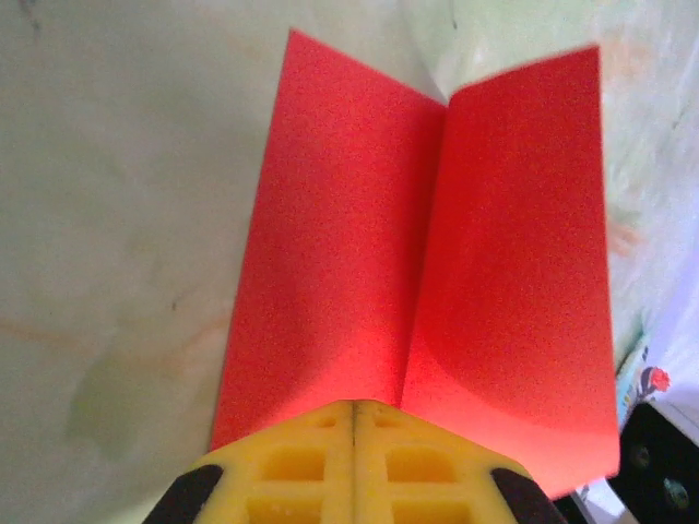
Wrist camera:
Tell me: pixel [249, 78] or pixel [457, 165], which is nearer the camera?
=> pixel [249, 78]
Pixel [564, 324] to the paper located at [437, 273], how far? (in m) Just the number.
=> 0.032
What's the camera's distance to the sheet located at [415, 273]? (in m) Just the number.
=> 0.111
